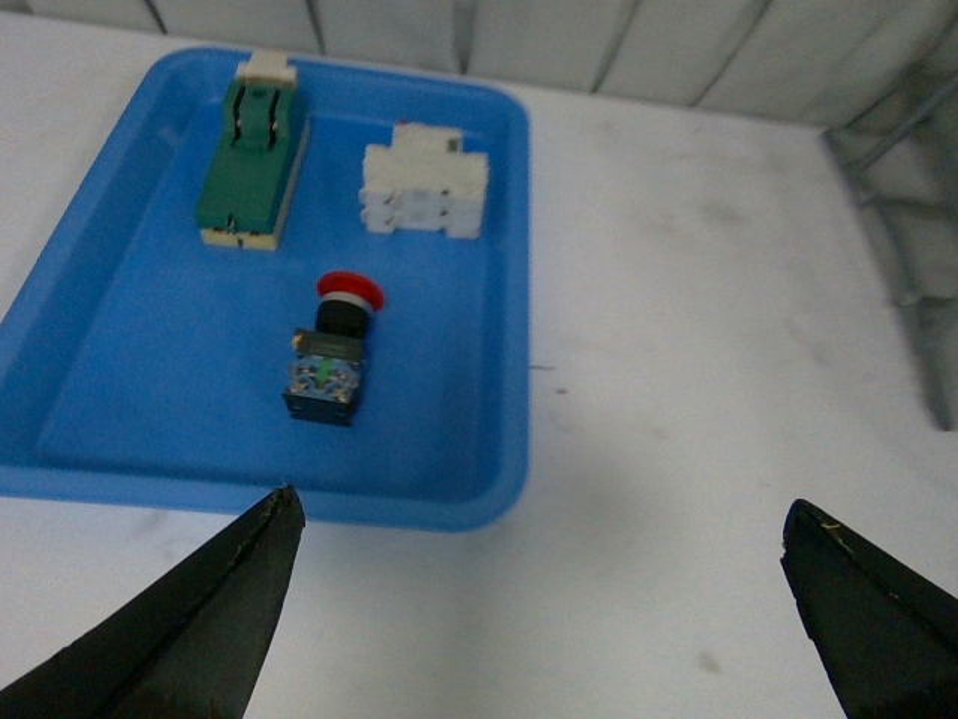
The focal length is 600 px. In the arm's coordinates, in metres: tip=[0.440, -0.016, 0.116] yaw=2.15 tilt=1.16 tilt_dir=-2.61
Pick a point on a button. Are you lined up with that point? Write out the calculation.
Button: at (333, 349)
Spot straight below the gripper: (432, 680)
Offset right in the picture ≈ -0.063 m
Offset up in the picture ≈ 0.140 m
Picture right, in the arm's axes = (cos(yaw), sin(yaw)) = (cos(2.15), sin(2.15)) = (-0.547, 0.837)
Picture up, in the arm's axes = (-sin(yaw), cos(yaw)) = (-0.837, -0.547)
Move = offset right * picture right + offset up * picture up = -0.063 * (-0.547, 0.837) + 0.140 * (-0.837, -0.547) = (-0.083, -0.129) m
Goal = tip + move = (0.440, -0.016) + (-0.083, -0.129) = (0.357, -0.145) m
Distance to move = sqrt((-0.083)^2 + (-0.129)^2) = 0.153 m
Lined up (within 0.02 m)? 0.153 >= 0.02, so no
